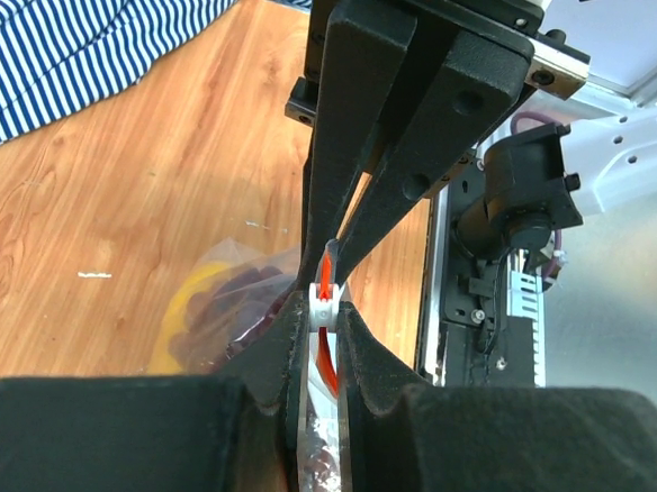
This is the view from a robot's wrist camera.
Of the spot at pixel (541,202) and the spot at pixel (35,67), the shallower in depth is the spot at pixel (541,202).
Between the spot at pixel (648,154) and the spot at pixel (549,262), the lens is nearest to the spot at pixel (648,154).
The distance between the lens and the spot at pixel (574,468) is 3.0 centimetres.
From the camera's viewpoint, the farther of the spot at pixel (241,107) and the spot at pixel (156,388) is the spot at pixel (241,107).
